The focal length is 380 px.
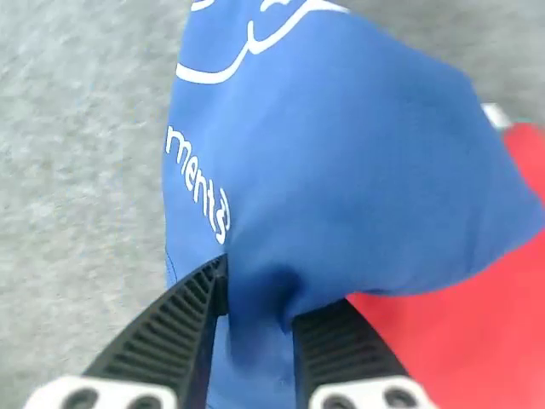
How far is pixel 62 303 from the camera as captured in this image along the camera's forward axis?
0.270 metres

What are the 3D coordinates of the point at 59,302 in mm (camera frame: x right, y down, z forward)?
(-155, 68, 269)

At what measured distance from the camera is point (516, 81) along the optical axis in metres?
0.270

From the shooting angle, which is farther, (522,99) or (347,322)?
(522,99)

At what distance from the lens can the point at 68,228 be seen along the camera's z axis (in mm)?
264

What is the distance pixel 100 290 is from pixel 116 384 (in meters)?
0.220

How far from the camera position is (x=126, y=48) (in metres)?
0.254

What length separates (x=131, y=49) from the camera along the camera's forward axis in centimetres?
25.5

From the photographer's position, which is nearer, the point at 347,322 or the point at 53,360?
the point at 347,322

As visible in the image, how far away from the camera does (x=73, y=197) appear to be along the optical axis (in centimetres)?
26.2

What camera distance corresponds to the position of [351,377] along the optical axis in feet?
0.268

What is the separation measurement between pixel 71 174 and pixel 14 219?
0.050 meters

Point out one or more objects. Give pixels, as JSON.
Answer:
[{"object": "red cloth", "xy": [460, 350]}]

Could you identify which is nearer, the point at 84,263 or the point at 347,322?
the point at 347,322

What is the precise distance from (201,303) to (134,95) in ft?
0.653

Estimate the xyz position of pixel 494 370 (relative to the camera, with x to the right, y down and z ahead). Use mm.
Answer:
(117, 91, 211)

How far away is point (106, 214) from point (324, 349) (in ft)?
0.723

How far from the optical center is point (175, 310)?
10.0 cm
